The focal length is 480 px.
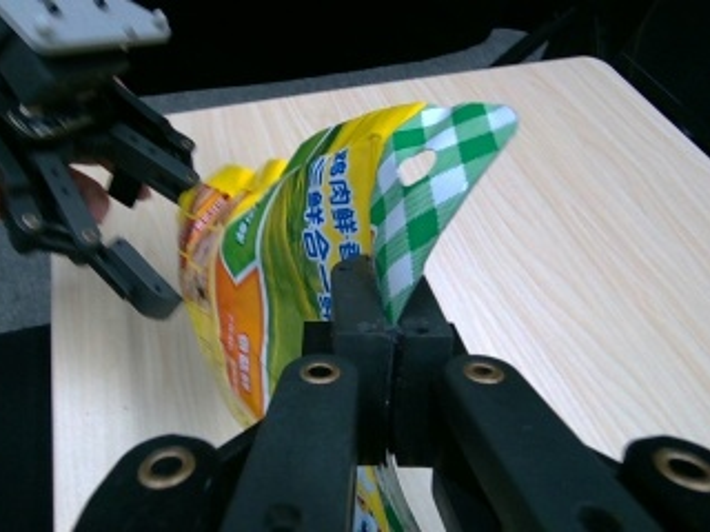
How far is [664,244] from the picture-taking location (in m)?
0.42

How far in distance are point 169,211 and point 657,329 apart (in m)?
0.38

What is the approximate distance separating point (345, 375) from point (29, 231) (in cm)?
17.4

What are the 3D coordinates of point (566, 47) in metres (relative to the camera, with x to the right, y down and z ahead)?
(0.602, -0.624, 1.399)

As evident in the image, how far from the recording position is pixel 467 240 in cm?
39.4

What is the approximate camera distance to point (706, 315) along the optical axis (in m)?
0.38

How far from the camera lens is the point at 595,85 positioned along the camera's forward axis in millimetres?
541

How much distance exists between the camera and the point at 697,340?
0.37m

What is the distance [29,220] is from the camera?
186 mm

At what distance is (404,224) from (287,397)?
36mm

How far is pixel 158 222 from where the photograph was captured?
0.37 meters

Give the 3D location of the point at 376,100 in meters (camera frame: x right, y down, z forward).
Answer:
(0.020, -0.166, 0.486)

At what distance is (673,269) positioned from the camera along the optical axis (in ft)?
1.32

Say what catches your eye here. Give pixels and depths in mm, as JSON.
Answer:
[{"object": "pouch", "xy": [327, 233], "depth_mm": 117}]

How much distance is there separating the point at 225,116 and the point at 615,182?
14.48 inches

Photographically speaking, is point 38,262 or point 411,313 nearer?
point 411,313

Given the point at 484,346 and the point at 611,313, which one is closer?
the point at 484,346

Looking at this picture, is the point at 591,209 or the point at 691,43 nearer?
the point at 591,209
